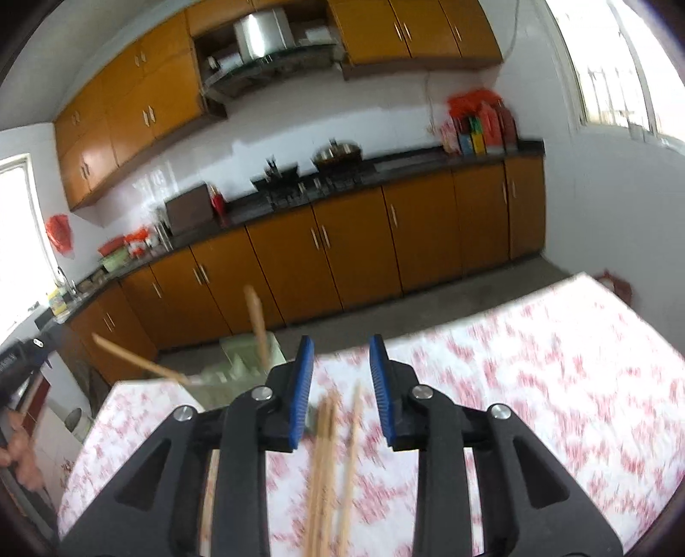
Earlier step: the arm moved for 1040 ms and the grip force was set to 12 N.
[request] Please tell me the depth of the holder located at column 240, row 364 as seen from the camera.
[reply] 1.0 feet
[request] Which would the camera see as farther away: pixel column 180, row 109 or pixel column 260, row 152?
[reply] pixel column 260, row 152
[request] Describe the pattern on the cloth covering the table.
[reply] The cloth is white with a pinkish-red floral pattern.
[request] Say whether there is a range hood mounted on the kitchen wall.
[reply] Yes, there is.
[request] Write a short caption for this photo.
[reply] Robot gripper over a kitchen table
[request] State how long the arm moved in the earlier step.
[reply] The arm moved for 1040 ms.
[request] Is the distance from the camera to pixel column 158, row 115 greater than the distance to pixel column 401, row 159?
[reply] no
